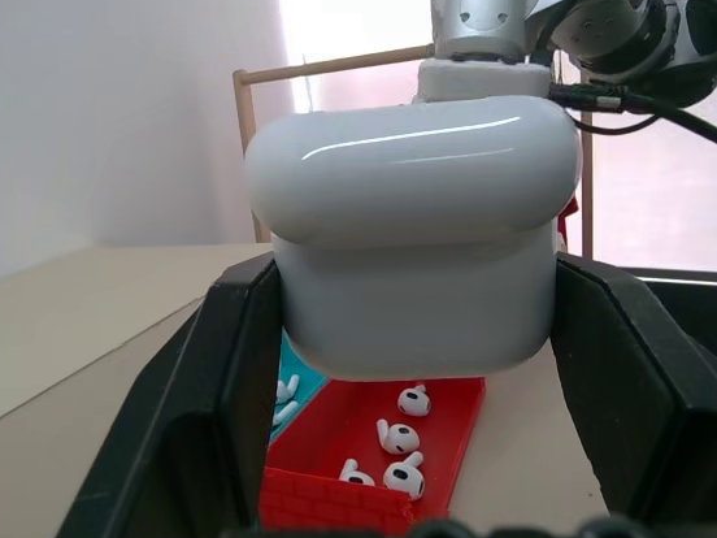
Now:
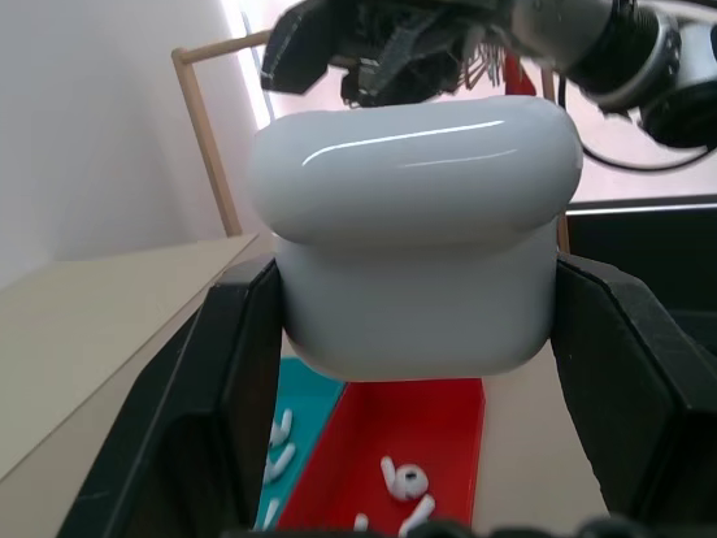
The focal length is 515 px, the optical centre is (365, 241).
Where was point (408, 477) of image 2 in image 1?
[399, 431]
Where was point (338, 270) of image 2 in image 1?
moved
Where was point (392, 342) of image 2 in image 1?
moved
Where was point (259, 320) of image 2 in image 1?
on the gripper
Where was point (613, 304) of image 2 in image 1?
on the gripper
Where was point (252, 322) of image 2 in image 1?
on the gripper
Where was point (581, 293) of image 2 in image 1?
on the gripper
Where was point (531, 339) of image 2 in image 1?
on the gripper
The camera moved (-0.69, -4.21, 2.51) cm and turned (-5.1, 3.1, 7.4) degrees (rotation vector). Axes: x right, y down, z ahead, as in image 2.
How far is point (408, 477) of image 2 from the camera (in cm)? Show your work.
In image 1: (399, 431)
Lens distortion: small
Without the rotation = (399, 431) rotated by (5.1, -3.1, -7.4) degrees = (391, 376)
Parallax in y = 376 - 477 = -101 px
Pixels from centre = 376 - 241 = 135 px
Depth = (focal length · move down - pixels from centre · move ahead) / parallax = (515 · (-4.21) - 135 · 2.51) / (-101) = (-2168.15 - 338.85) / (-101) = -2507 / (-101) = 24.8 cm
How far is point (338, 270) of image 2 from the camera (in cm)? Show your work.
In image 1: it moved, so can't triangulate
Depth by eye ≈ 8.9 cm
